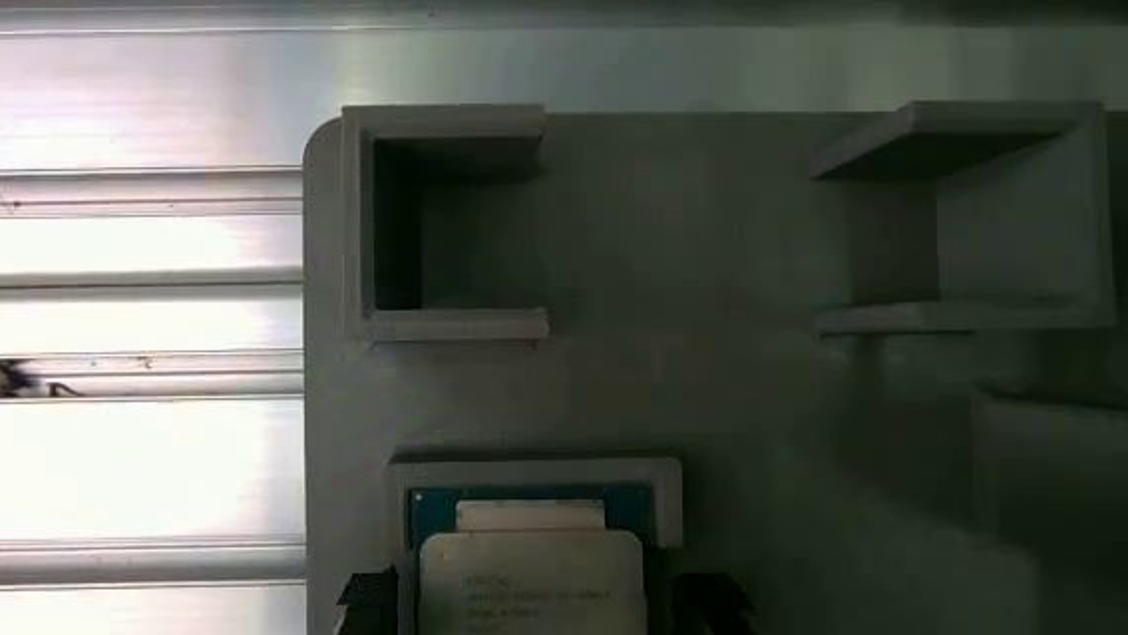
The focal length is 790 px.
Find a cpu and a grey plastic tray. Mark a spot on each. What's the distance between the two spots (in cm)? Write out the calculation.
Cpu: at (530, 626), depth ≈ 14.8 cm
Grey plastic tray: at (729, 385), depth ≈ 16.5 cm
Gap across the image ≈ 6.1 cm
Depth gap = 16.5 - 14.8 = 1.7 cm
Straight-line distance = √(gap across the image² + depth gap²) = √(6.1² + 1.7²) = 6.3 cm
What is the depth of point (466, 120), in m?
0.130
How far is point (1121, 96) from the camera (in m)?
0.174
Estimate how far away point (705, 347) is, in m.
0.165
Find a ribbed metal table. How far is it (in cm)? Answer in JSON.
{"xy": [76, 468], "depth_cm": 16.8}
